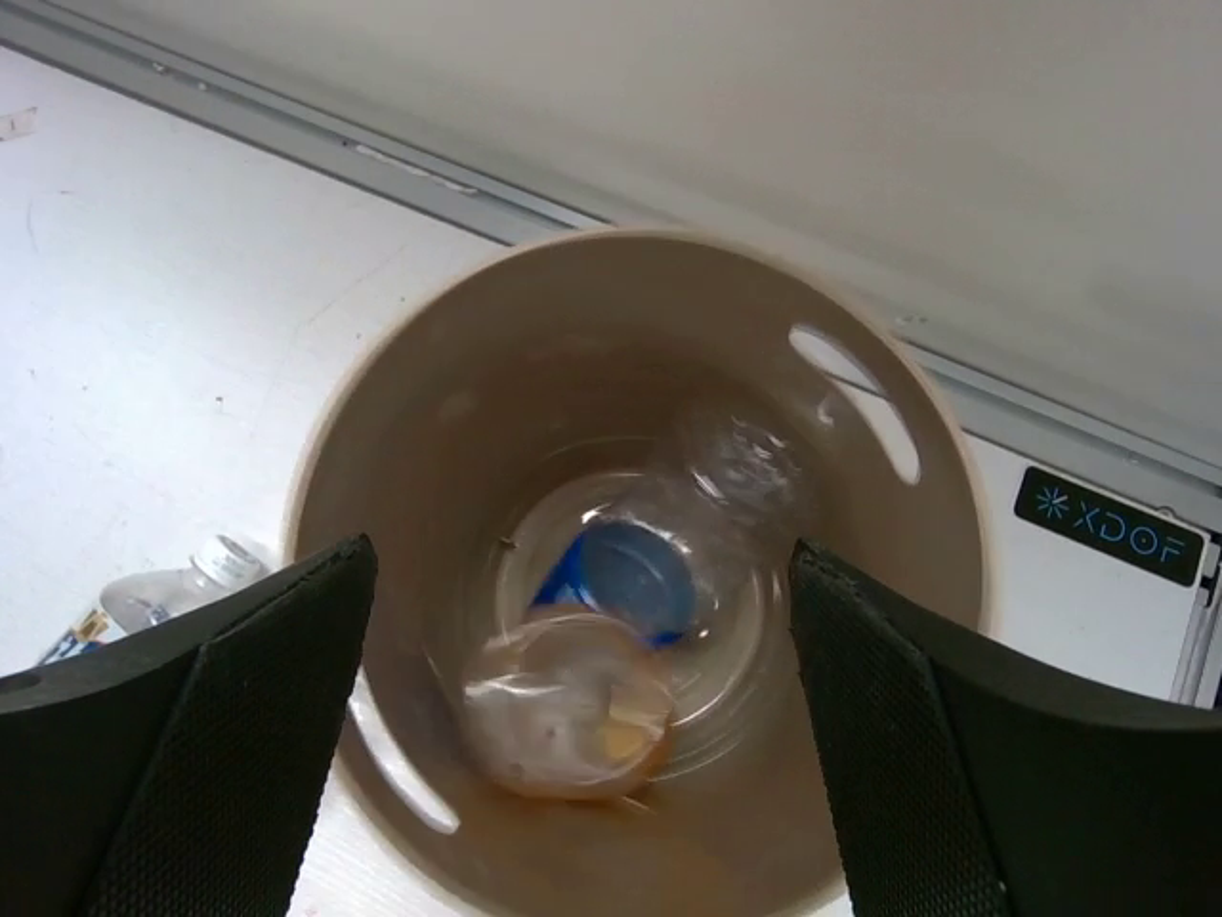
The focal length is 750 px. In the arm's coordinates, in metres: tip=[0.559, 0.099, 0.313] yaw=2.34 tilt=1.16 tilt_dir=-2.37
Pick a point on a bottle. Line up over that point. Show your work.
Bottle: pixel (142, 600)
Spot straight below the gripper: (602, 617)
Gap right in the picture ~ -0.242 m
Gap up in the picture ~ 0.012 m
Picture right, in the arm's axes = (cos(yaw), sin(yaw)) = (cos(2.34), sin(2.34)) = (-0.696, 0.718)
Picture up, in the arm's axes = (-sin(yaw), cos(yaw)) = (-0.718, -0.696)
Move = gap right * picture right + gap up * picture up = -0.242 * (-0.696, 0.718) + 0.012 * (-0.718, -0.696) = (0.160, -0.182) m
New position = tip + move = (0.559, 0.099) + (0.160, -0.182) = (0.719, -0.083) m
Length of the move = sqrt(0.160**2 + (-0.182)**2) = 0.242 m
Lined up to begin with (within 0.02 m)? 0.242 >= 0.02, so no
